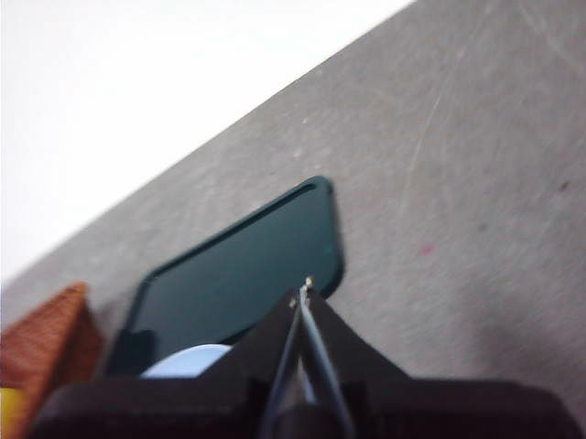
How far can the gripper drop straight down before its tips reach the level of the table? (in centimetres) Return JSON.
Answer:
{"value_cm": 12.1}
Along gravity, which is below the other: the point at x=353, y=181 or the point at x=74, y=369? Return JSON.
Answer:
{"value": "point at x=353, y=181"}
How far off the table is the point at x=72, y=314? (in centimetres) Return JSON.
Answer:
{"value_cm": 6.2}
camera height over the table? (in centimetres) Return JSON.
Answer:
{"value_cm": 20.3}
